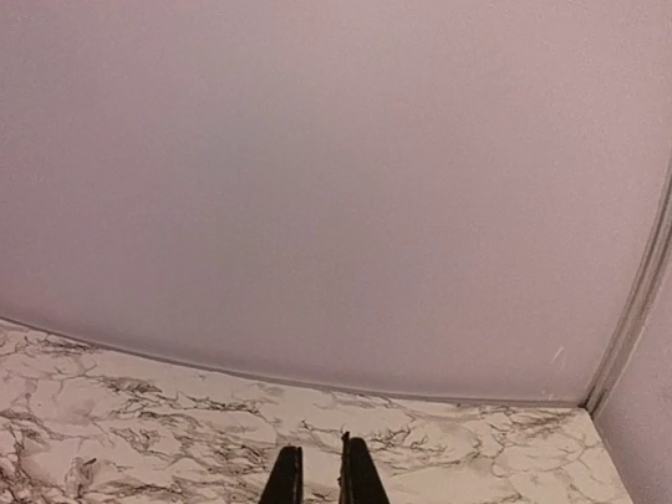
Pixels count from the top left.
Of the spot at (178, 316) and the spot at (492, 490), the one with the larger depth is the spot at (178, 316).
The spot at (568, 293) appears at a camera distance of 0.57 metres.
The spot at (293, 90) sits 0.50 metres from the camera.
